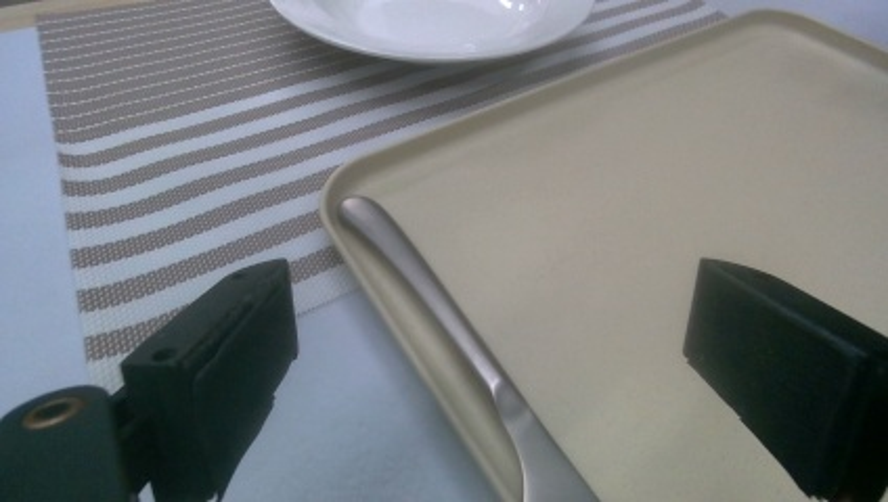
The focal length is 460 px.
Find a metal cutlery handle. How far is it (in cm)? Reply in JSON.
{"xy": [553, 480], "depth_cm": 14.4}
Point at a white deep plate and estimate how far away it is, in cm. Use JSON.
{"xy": [409, 30], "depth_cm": 30.7}
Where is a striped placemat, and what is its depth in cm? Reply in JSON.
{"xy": [214, 109], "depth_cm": 25.0}
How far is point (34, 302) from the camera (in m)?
0.172
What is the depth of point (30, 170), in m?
0.214
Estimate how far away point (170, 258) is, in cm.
18.8
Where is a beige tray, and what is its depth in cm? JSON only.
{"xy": [700, 151], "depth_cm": 24.7}
